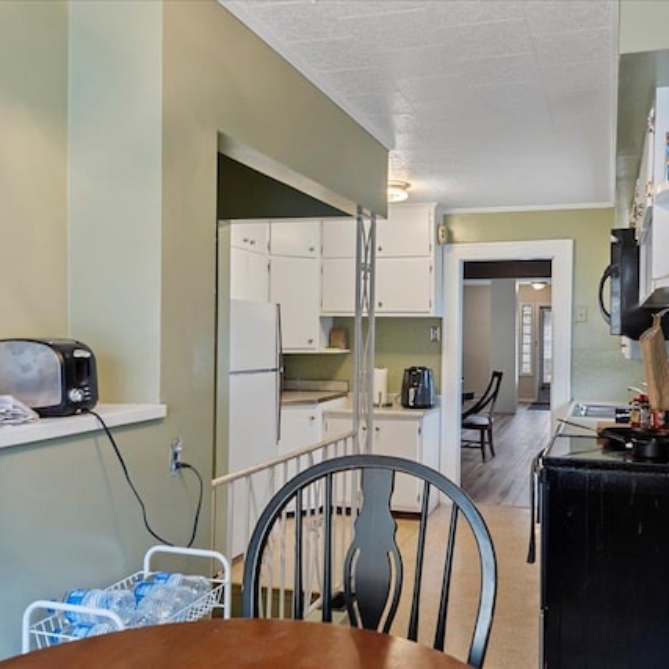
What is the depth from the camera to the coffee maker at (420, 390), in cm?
525.4
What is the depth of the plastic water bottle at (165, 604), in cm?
157.2
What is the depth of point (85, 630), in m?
1.46
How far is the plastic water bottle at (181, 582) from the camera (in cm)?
167.7
